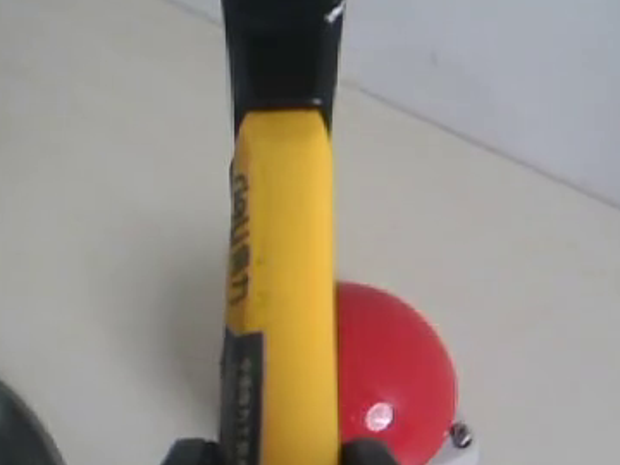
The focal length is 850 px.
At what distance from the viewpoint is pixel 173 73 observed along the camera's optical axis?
20.15 inches

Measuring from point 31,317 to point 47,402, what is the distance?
4.8 centimetres

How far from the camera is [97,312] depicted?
0.41 metres

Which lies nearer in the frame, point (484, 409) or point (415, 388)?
point (415, 388)

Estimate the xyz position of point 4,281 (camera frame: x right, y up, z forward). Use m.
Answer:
(-0.156, -0.025, 0.429)

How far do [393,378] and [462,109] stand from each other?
0.620ft

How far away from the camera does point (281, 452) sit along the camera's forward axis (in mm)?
93

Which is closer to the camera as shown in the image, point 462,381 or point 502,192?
point 462,381

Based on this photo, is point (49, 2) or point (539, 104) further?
point (49, 2)

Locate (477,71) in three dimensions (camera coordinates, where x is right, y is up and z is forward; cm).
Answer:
(8.2, 7.9, 42.5)

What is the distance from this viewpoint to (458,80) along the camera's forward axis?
0.44 meters

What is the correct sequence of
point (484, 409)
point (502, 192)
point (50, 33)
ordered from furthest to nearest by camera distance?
1. point (50, 33)
2. point (502, 192)
3. point (484, 409)

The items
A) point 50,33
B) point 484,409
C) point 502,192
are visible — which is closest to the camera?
point 484,409

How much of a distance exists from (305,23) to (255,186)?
0.82 inches

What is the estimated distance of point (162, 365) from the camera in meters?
0.40

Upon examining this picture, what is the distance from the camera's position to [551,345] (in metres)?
0.39

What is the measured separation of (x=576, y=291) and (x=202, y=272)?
0.18 meters

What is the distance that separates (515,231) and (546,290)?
3.6cm

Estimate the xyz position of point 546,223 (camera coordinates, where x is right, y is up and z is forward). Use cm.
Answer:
(11.9, 0.5, 43.4)

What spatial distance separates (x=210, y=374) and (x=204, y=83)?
0.19 metres

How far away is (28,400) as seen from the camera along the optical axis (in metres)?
0.39

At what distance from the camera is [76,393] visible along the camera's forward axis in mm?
389

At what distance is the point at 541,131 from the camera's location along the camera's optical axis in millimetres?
429
